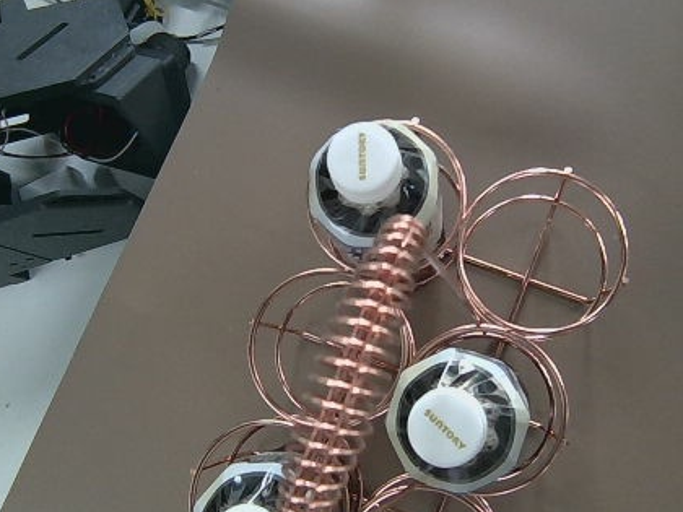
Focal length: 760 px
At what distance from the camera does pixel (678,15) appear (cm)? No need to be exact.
Somewhere near 51 centimeters.

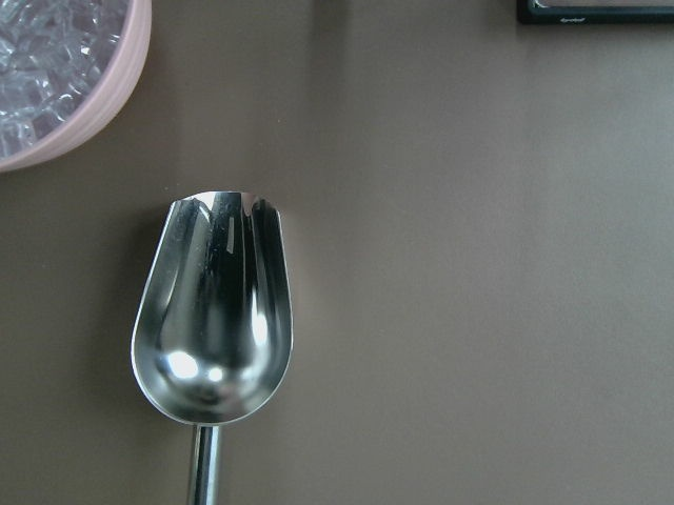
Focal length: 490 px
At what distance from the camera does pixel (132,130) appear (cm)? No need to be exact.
Somewhere near 33 centimeters.

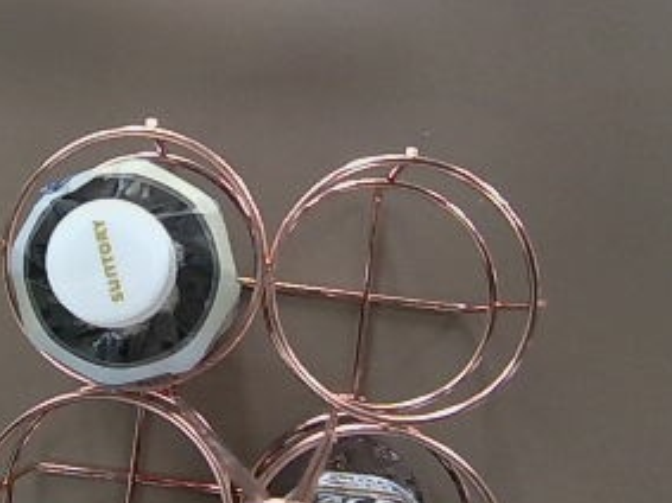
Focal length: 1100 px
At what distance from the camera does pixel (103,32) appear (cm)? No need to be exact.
Somewhere near 47 centimeters.

